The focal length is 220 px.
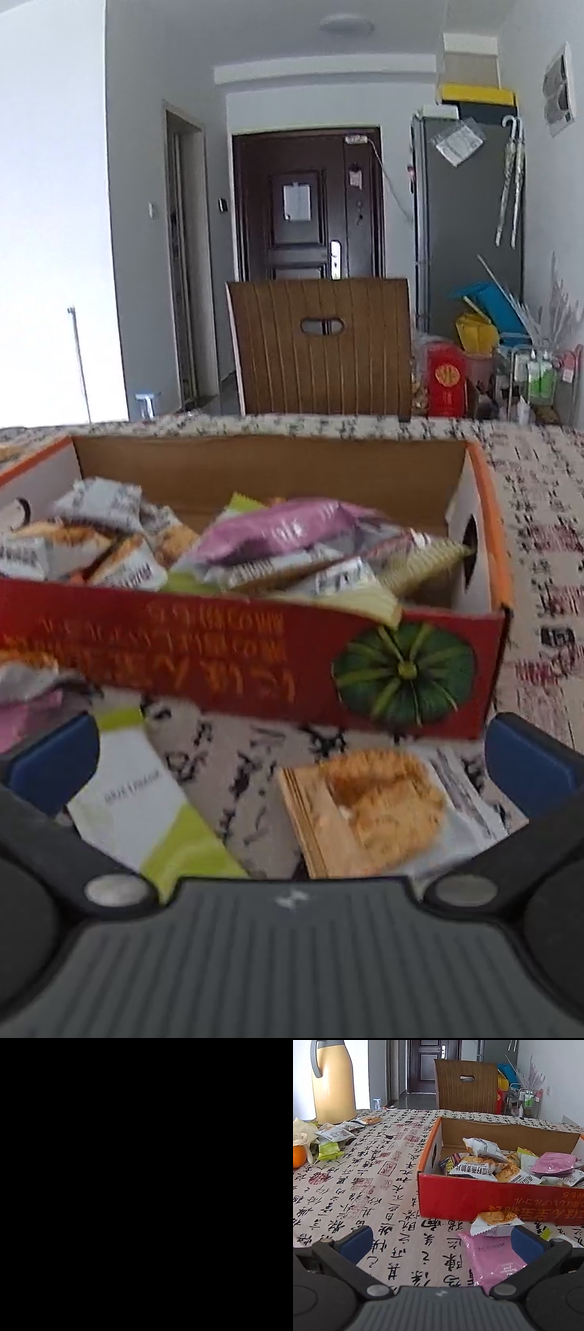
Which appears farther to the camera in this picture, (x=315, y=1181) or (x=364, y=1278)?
(x=315, y=1181)

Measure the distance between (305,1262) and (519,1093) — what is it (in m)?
2.15

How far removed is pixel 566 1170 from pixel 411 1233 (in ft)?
0.77

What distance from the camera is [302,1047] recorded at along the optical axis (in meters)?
2.09

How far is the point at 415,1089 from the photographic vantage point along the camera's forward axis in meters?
4.44

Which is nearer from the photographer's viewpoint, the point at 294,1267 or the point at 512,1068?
the point at 294,1267

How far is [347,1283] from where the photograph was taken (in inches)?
2.52

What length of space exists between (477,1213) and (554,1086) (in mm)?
1864

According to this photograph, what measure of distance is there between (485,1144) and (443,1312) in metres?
0.30

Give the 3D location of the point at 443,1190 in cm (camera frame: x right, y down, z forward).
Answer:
(0.5, 0.6, 25.3)

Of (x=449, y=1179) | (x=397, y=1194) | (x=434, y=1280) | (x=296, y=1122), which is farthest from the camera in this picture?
(x=296, y=1122)

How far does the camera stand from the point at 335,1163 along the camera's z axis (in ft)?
1.31

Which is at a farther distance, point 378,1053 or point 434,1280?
point 378,1053

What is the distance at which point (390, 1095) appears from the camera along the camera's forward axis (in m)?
3.54

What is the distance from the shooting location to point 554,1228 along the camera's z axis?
0.27m

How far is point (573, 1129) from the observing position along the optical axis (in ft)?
2.16

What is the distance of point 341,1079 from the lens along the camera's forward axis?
1.778 feet

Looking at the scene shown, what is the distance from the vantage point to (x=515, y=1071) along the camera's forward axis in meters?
2.11

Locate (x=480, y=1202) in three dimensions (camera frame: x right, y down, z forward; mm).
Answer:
(51, 21, 257)

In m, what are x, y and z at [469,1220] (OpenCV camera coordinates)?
(0.039, 0.046, 0.279)

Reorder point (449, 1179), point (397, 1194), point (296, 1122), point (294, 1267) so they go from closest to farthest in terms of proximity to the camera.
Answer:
point (294, 1267) < point (449, 1179) < point (397, 1194) < point (296, 1122)

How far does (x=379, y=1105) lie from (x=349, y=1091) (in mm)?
2349

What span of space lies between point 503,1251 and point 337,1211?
22.4cm
